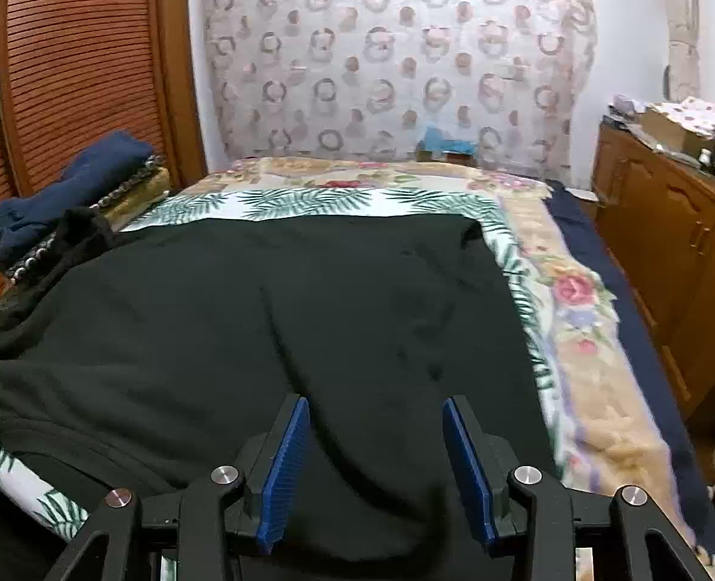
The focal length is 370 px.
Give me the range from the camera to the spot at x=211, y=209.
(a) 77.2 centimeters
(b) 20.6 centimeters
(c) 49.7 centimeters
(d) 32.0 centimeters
(c) 49.7 centimeters
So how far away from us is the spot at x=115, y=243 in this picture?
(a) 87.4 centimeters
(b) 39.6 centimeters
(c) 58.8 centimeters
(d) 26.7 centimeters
(b) 39.6 centimeters
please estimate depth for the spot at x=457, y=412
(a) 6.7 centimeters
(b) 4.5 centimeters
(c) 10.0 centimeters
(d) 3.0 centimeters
(c) 10.0 centimeters
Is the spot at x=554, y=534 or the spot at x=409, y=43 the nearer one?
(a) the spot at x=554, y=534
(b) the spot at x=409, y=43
(a) the spot at x=554, y=534
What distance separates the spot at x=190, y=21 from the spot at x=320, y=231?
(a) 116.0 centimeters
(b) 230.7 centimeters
(b) 230.7 centimeters
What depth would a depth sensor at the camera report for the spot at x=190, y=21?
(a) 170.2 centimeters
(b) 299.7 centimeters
(a) 170.2 centimeters
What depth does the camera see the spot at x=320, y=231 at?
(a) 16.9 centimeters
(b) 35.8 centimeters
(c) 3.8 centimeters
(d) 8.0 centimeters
(b) 35.8 centimeters
